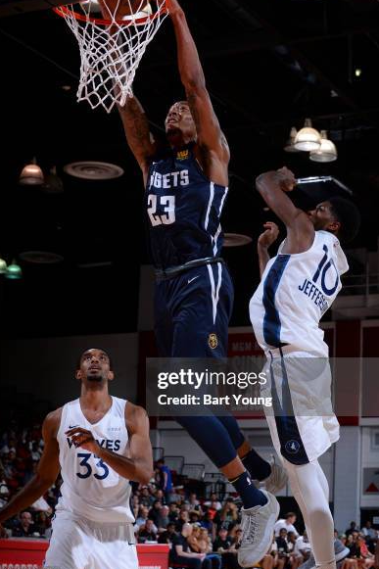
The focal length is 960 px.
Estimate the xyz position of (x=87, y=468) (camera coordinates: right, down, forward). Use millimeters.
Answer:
(-670, 1212, 6339)

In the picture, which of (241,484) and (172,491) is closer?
(241,484)

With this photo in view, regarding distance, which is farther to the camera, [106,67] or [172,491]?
[172,491]

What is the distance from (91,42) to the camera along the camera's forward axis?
594cm

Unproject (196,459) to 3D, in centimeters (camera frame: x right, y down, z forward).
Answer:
(18, 462, 2539)

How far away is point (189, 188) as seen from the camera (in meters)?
5.48

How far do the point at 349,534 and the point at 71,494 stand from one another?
15.5 m

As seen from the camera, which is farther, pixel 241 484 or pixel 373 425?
pixel 373 425

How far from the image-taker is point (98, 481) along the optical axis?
632 cm

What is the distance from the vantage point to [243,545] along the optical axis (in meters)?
5.23

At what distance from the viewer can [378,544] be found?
797 centimetres

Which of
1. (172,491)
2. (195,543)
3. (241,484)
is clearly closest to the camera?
(241,484)

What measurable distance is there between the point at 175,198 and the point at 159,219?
6.1 inches

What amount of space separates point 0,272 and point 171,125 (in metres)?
17.7

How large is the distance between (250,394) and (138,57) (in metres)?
15.9

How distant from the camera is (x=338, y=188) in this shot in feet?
57.6

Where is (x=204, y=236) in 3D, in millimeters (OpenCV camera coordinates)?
(83, -271, 5438)

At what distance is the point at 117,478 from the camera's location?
6.36 metres

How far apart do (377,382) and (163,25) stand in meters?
13.4

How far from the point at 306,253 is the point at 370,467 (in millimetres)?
18559

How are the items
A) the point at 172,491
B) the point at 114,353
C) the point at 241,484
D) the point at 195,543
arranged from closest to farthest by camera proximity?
the point at 241,484
the point at 195,543
the point at 172,491
the point at 114,353

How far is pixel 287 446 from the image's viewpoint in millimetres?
5703

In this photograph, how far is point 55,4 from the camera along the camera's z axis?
630 centimetres
